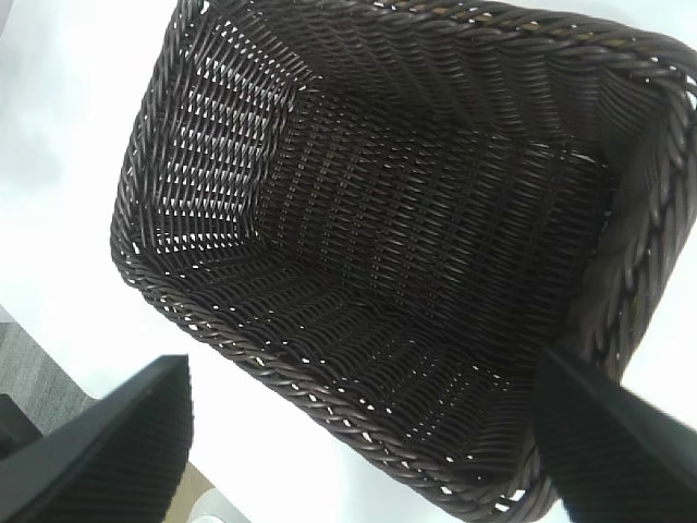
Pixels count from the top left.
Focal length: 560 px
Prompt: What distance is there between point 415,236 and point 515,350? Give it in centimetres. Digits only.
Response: 8.3

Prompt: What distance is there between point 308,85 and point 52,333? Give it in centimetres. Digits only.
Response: 30.1

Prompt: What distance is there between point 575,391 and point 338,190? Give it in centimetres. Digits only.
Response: 26.2

